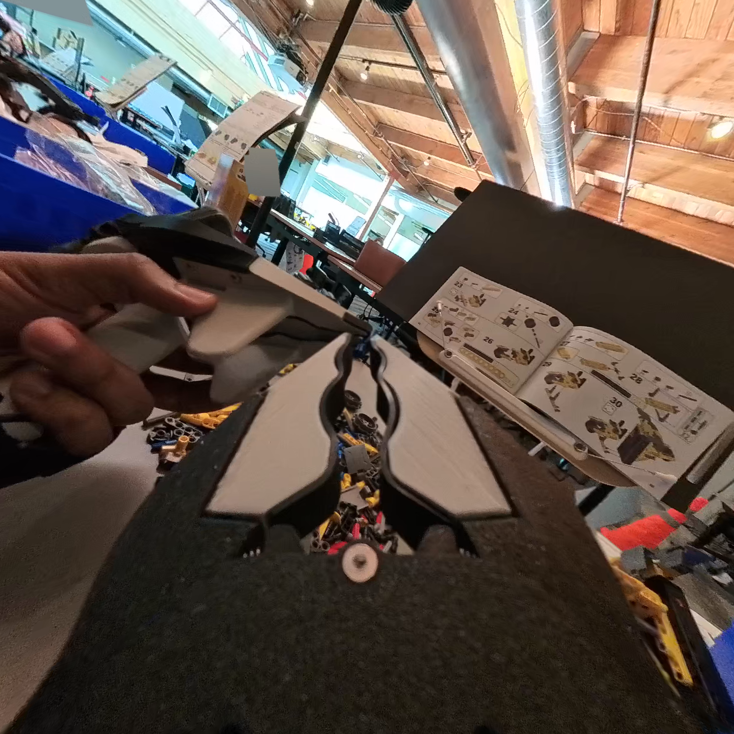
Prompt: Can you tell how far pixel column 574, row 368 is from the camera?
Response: 37.9 centimetres, roughly.

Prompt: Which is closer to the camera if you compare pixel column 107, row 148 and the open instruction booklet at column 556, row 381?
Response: Closer: the open instruction booklet at column 556, row 381

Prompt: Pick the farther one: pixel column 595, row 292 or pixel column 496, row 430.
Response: Pixel column 595, row 292.

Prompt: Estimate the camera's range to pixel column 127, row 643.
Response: Pixel column 127, row 643 sits about 4.4 centimetres away.

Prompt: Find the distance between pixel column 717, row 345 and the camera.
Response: 35.1 centimetres.

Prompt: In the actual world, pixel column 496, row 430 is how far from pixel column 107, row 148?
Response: Approximately 180.4 centimetres.

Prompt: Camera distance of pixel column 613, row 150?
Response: Approximately 356.5 centimetres.

